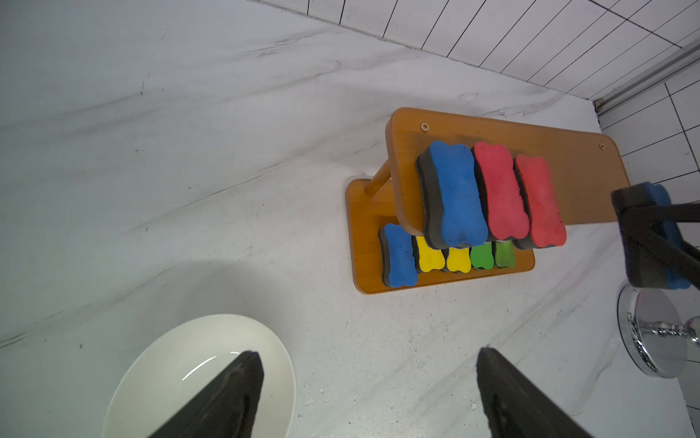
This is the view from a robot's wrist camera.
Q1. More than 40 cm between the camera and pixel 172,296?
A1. No

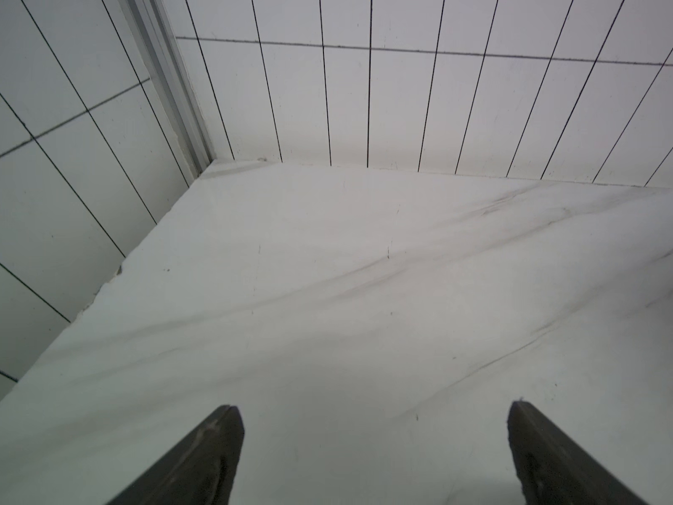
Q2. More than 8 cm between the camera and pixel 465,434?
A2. Yes

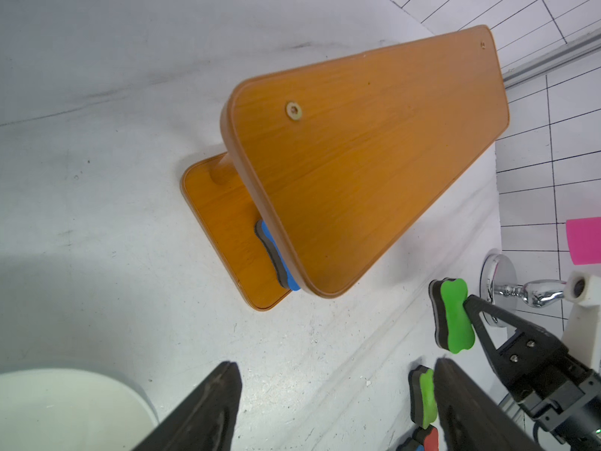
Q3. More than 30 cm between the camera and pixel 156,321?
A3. No

